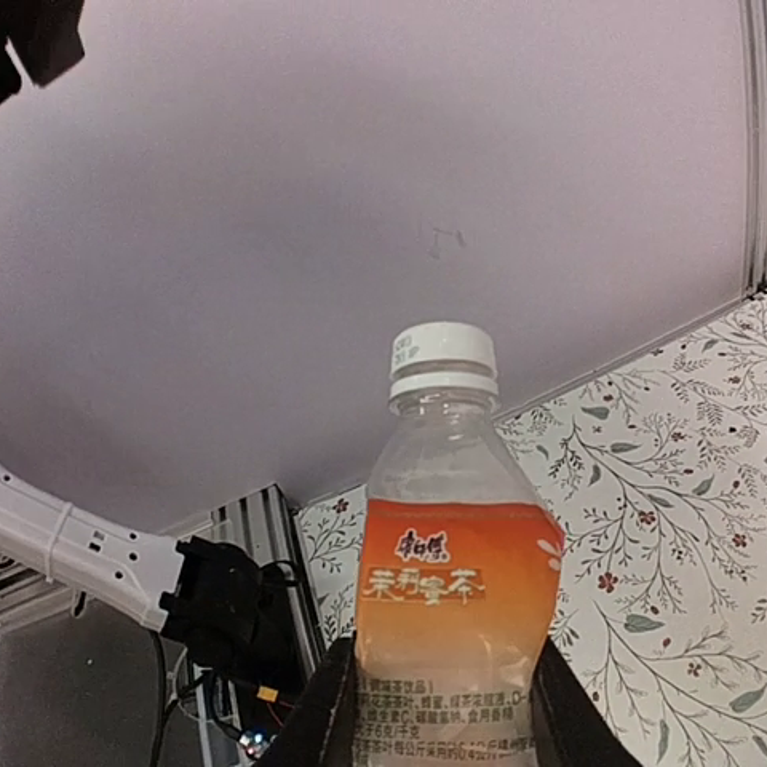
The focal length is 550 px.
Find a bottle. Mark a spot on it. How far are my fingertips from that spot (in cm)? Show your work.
Where the fingertips would meet: at (442, 659), depth ≈ 9.3 cm
Bottle: at (459, 568), depth ≈ 8.7 cm
Forward = object depth - fingertip depth = 8.7 - 9.3 = -0.6 cm
Right of the fingertips ≈ 0.3 cm
Down from the fingertips ≈ -2.1 cm
Total distance = √(forward² + right² + down²) = √((-0.6)² + 0.3² + (-2.1)²) = 2.2 cm
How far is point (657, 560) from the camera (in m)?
0.430
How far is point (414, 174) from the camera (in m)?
0.484
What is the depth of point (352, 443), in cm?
62.6
